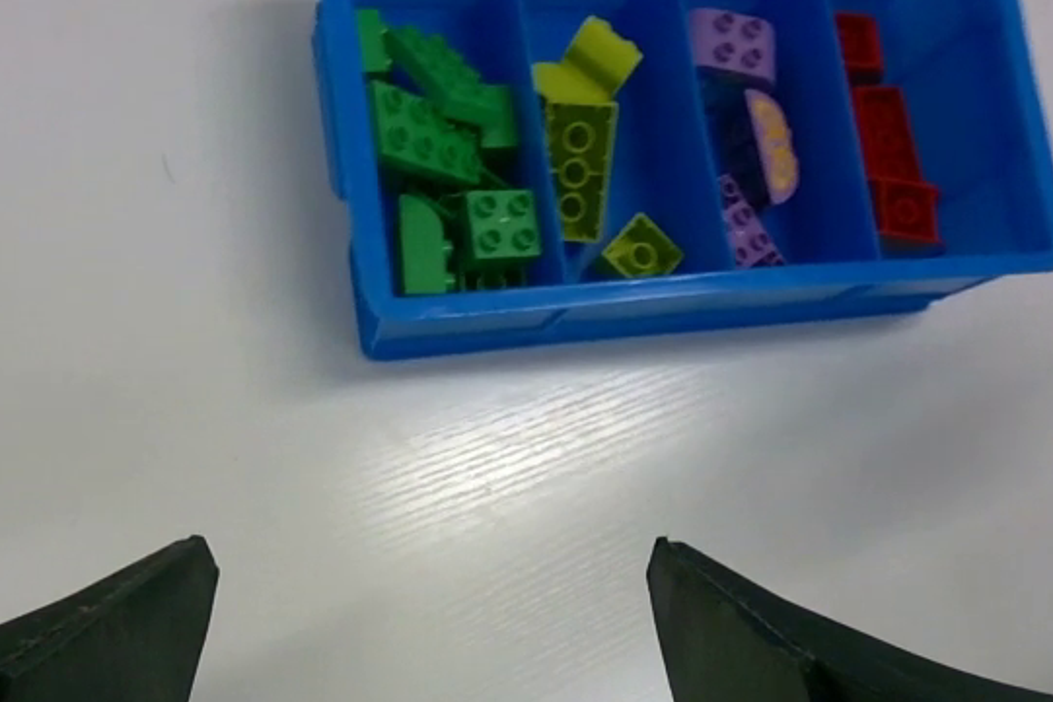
Turn this photo 90° to the right: does the purple lego at [734, 43] end up above or below the green lego at [419, 144]? Answer: below
Putting the green lego at [419, 144] and the purple lego at [734, 43] in a lunchbox without changing their sideways order in the image, on which side does the green lego at [419, 144] end up: left or right? Answer: left
